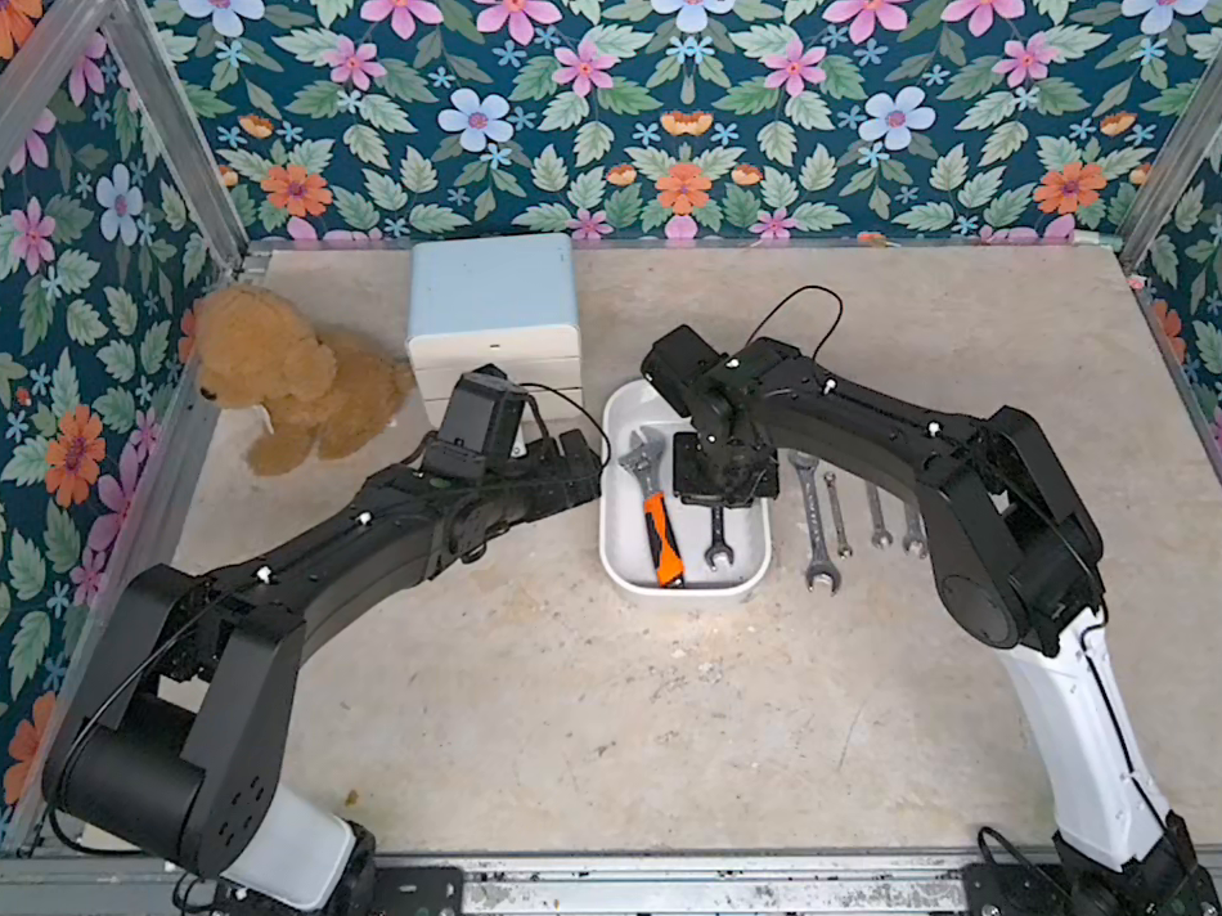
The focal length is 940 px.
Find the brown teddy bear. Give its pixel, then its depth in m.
(314, 389), 0.921 m
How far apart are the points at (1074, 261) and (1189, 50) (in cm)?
28.4
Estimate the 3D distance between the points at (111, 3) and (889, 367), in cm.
92.9
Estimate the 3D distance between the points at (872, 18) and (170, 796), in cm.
93.9
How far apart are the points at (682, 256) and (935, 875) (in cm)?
73.1
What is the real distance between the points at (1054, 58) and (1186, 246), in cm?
30.2
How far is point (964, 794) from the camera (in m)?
0.816
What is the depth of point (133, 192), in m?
1.059
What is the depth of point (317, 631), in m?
0.522
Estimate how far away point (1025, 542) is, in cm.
57.7
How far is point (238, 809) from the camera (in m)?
0.460
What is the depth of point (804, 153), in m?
1.163
